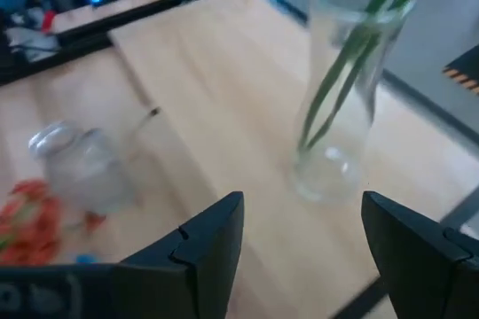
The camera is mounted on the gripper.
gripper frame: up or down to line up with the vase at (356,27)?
Up.
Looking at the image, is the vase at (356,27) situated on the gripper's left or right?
Right.
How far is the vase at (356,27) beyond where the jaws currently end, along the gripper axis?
3.3 centimetres.
